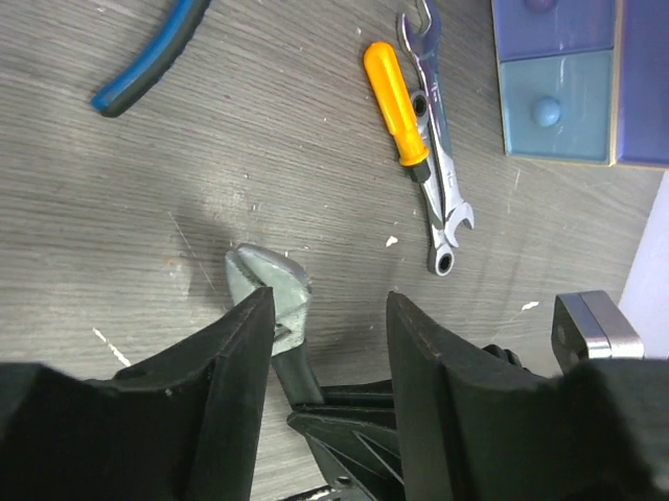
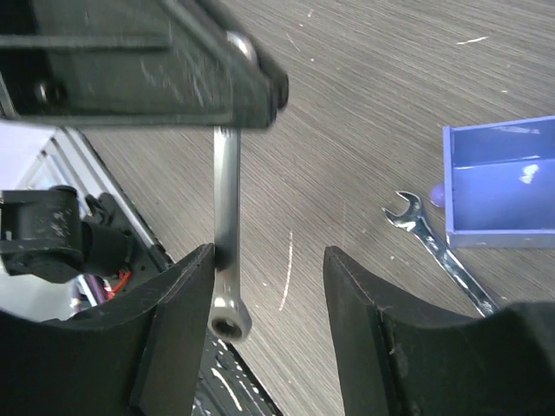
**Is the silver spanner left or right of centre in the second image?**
Right

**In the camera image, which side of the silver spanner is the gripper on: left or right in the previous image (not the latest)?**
Left

